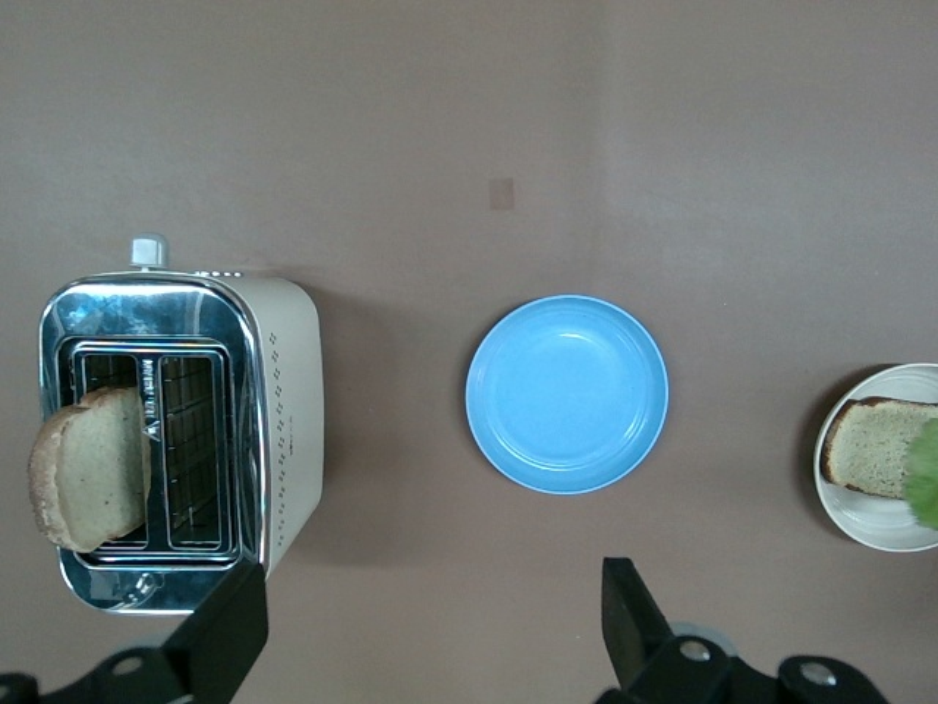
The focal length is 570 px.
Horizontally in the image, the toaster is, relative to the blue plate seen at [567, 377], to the left.
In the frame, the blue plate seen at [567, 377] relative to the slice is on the right.
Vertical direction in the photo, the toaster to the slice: down.
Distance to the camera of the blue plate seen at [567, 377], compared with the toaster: farther.
